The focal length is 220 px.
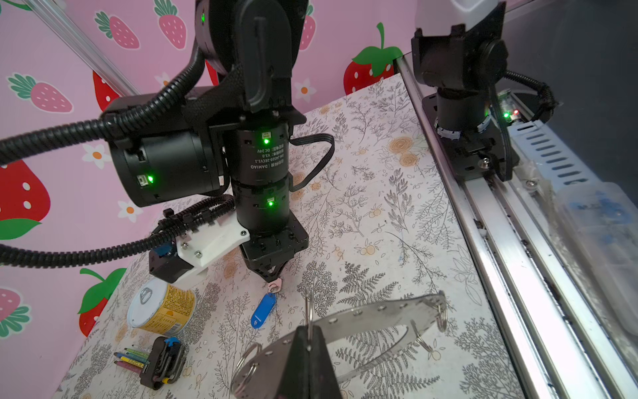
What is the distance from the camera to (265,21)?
124 millimetres

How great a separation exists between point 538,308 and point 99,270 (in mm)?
790

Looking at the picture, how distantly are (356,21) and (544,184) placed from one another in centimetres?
48.0

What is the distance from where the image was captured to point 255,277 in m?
0.361

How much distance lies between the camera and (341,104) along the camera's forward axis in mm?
551

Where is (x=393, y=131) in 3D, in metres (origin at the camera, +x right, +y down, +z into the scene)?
(0.156, -0.135, 0.413)

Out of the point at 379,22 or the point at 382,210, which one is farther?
the point at 379,22

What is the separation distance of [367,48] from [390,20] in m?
0.065

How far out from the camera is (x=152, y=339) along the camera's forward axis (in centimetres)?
38.1

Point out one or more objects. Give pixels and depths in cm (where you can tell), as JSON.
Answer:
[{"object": "keyring", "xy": [264, 310]}, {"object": "yellow can", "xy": [160, 311], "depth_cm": 33.2}]

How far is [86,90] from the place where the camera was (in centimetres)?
58.7

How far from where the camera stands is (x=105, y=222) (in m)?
0.564

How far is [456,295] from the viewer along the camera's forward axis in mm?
232

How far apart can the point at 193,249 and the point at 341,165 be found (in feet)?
0.961

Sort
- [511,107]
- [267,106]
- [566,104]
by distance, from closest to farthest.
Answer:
1. [267,106]
2. [566,104]
3. [511,107]

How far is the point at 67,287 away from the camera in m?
0.481

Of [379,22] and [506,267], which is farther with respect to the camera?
[379,22]

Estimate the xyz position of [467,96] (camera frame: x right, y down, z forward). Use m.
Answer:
(0.206, -0.138, 0.289)
